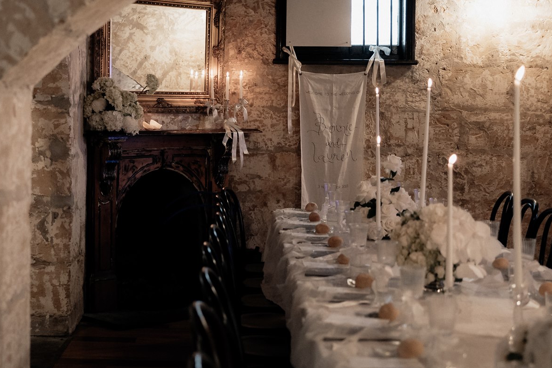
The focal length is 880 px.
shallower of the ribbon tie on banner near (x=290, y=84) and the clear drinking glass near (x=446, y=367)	the clear drinking glass
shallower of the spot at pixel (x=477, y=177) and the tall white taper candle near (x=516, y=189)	the tall white taper candle near (x=516, y=189)
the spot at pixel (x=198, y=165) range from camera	3.96 meters
